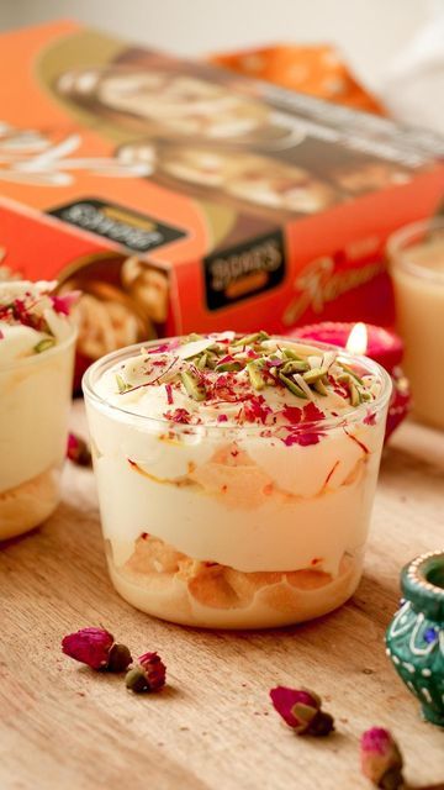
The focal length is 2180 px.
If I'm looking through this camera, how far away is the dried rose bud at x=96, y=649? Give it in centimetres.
56.9 cm
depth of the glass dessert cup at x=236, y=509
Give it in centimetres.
57.1 cm
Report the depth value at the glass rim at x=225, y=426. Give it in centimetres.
56.4 cm
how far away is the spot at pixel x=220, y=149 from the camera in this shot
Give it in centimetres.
84.0 cm
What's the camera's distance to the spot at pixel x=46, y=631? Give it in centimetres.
59.4 cm
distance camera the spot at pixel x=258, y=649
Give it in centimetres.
58.4 cm
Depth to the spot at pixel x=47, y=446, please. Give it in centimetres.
64.1 cm
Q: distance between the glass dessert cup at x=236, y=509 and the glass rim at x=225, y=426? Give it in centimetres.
2.3 cm
